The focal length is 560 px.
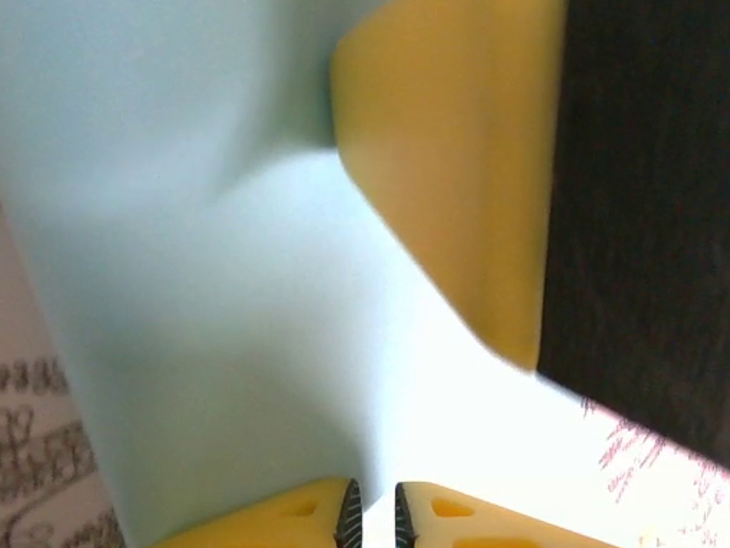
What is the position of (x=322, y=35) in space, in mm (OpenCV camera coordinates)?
(-5, -29, 70)

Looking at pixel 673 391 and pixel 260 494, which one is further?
pixel 260 494

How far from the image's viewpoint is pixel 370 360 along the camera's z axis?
0.088 m

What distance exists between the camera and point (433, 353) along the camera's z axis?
0.097 meters

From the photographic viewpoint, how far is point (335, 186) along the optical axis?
0.077m

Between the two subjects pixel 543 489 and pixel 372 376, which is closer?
pixel 372 376

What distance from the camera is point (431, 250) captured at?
0.054m

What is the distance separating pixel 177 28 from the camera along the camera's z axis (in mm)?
60

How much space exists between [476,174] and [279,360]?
0.044m

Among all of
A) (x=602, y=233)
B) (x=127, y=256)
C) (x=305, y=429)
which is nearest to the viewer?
(x=602, y=233)

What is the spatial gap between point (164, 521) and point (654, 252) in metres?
0.067

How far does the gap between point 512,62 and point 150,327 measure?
0.160 ft

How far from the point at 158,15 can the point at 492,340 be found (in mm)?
47

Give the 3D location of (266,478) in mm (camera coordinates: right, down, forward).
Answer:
(-14, 30, 81)

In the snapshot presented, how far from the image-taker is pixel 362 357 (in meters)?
0.087

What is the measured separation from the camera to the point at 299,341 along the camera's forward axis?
0.079 metres

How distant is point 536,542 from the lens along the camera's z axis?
0.067 meters

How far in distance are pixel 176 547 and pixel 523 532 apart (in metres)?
0.043

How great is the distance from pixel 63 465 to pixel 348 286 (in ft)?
0.139

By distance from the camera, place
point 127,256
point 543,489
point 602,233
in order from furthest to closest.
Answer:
point 543,489 > point 127,256 > point 602,233

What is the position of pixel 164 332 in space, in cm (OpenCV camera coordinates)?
(-2.4, 0.7, 6.6)

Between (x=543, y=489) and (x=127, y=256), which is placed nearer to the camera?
(x=127, y=256)

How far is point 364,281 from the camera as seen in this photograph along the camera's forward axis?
8.4 centimetres
